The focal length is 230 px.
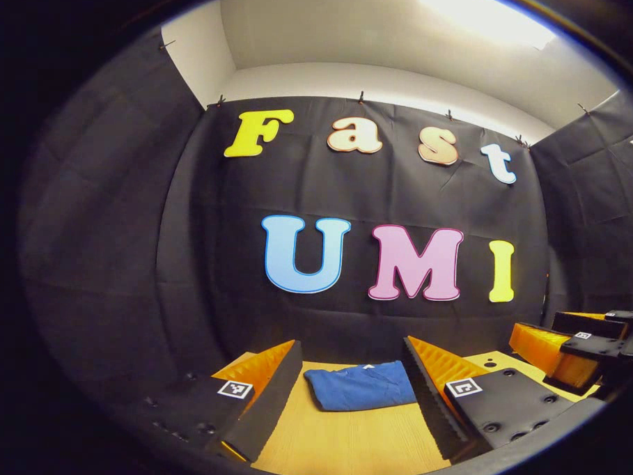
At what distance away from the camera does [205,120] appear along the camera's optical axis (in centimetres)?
95.1

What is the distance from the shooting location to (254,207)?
86.3 cm

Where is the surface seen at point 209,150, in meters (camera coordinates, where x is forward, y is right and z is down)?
(0.926, -0.539, -0.480)

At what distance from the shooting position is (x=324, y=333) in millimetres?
756

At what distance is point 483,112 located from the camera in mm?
868

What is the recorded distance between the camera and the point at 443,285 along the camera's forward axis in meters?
0.72

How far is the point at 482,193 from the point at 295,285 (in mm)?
913

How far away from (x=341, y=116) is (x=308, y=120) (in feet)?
0.53

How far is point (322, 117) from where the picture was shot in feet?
3.05

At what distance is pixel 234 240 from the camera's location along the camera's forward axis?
2.786 feet

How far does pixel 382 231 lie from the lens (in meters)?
0.80

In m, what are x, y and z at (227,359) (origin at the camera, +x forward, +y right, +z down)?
(0.774, -0.410, 0.581)

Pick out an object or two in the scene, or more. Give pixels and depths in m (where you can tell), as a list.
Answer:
- blue garment (360,386): 0.505 m
- table (349,444)

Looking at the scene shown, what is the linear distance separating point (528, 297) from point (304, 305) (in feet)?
3.38

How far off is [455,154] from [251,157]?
3.089ft
